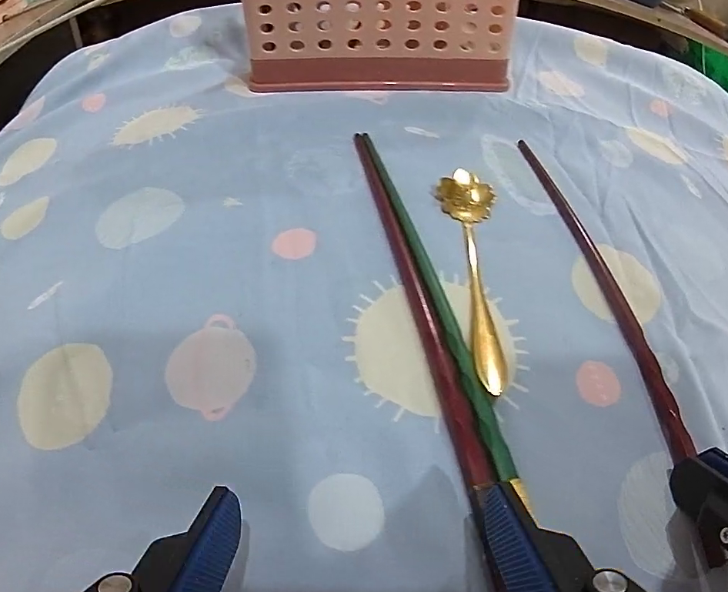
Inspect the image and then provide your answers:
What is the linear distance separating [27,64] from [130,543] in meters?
0.64

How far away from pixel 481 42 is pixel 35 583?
1.224 feet

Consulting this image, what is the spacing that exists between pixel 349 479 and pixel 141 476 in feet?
0.23

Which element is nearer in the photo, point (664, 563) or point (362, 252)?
point (664, 563)

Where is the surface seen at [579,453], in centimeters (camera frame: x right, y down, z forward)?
(7.5, 5.2, 14.5)

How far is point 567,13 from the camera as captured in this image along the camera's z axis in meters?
0.66

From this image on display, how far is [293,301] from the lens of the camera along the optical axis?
0.607 feet

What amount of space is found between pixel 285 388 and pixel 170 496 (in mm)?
54

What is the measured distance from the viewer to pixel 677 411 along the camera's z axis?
0.503 ft

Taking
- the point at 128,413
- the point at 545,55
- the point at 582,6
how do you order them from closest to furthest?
the point at 128,413 < the point at 545,55 < the point at 582,6

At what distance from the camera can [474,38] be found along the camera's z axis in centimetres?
28.4

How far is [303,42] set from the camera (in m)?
0.28

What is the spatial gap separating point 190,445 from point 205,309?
58 mm

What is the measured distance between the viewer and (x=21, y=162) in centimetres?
27.0

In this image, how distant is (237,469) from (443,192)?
0.504 feet

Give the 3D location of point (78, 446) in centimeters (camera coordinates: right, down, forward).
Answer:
(-10.4, 5.1, 14.2)

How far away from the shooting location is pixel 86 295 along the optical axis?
187 millimetres

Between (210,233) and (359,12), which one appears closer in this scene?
(210,233)

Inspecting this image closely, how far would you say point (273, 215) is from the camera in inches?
8.56

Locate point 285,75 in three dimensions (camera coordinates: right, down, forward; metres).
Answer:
(-0.054, -0.155, 0.303)

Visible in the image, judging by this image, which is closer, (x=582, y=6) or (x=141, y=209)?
(x=141, y=209)

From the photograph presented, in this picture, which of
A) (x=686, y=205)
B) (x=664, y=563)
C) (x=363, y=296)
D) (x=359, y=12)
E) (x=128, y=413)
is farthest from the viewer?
(x=359, y=12)

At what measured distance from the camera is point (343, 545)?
12.5cm
